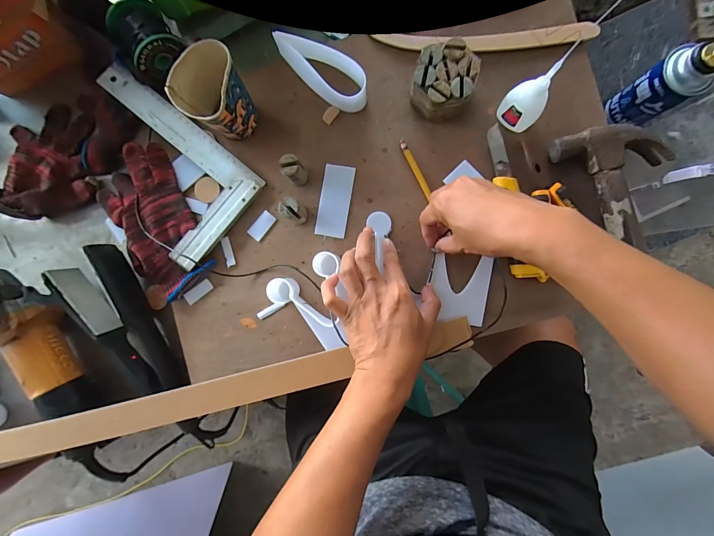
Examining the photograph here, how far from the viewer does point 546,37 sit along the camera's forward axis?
403mm

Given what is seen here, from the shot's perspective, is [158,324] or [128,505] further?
[128,505]

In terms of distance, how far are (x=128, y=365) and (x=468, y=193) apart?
463 mm

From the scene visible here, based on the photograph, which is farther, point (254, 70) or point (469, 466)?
point (254, 70)

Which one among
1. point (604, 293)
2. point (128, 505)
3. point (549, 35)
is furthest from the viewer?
point (128, 505)

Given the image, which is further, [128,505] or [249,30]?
[128,505]

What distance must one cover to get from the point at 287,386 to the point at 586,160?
0.453 m

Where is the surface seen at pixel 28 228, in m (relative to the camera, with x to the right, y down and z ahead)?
(-0.477, -0.058, 0.477)

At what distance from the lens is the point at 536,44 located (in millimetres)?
403

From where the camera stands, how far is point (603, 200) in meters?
0.390

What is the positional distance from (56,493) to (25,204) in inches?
53.78

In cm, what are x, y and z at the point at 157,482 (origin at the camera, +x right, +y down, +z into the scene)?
(-71.7, 76.9, 118.5)

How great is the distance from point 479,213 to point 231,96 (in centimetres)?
29.1

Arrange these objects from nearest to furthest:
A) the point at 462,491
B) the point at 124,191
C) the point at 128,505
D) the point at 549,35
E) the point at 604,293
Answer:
1. the point at 604,293
2. the point at 462,491
3. the point at 549,35
4. the point at 124,191
5. the point at 128,505

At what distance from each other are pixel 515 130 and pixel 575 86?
0.310ft

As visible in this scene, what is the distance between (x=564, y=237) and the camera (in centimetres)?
26.9

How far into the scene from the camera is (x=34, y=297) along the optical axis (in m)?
0.427

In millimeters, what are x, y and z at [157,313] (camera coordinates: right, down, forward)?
(-278, 63, 458)

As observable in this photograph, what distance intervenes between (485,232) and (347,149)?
0.218m

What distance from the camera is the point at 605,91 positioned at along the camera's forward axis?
1.896ft

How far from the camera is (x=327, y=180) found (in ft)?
1.411

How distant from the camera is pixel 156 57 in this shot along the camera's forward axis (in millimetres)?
420

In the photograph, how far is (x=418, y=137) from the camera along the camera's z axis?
0.425 metres
